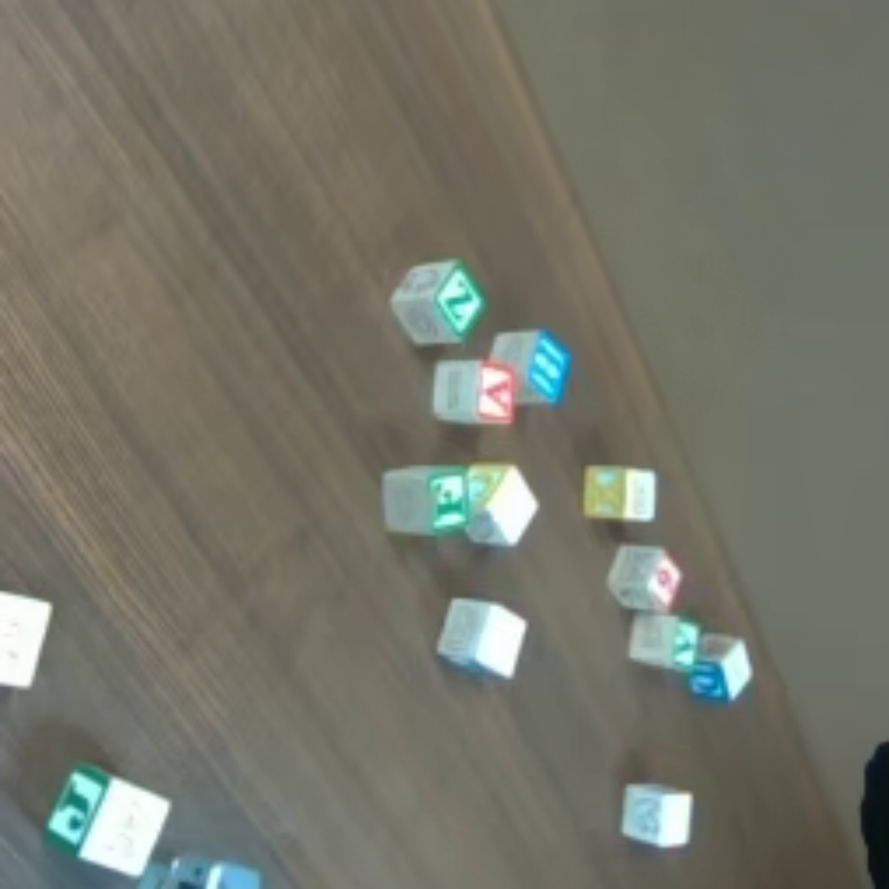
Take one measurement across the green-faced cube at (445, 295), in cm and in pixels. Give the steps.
True size ≈ 4.1 cm
Edges: (407, 334), (467, 274)
Size in the image = √((467 - 407)² + (334 - 274)²) = 85 px
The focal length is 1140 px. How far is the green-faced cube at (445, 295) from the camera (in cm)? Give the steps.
Distance from the camera = focal length · true size / size in the image = 1140 · 4.1 / 85 = 55.0 cm
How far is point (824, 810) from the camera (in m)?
0.865
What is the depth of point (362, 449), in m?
0.549
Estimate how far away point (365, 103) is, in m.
0.560
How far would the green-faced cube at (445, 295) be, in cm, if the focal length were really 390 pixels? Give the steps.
Distance from the camera = focal length · true size / size in the image = 390 · 4.1 / 85 = 18.8 cm
